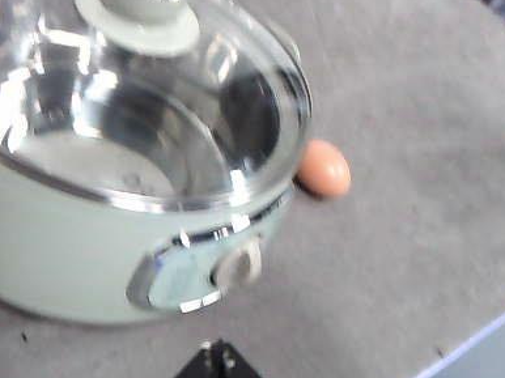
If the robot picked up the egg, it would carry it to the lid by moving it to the left in the frame.
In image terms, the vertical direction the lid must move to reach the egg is down.
